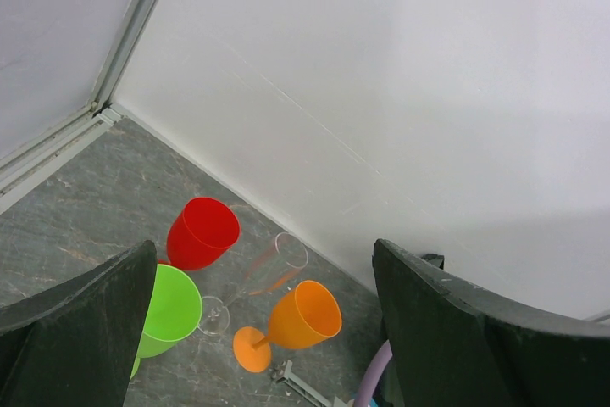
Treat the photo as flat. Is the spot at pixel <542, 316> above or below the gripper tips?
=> Below.
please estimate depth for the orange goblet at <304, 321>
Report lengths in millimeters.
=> 472 mm.
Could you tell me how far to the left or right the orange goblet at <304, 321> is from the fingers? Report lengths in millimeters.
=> 45 mm right.
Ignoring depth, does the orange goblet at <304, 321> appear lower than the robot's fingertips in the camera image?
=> Yes.
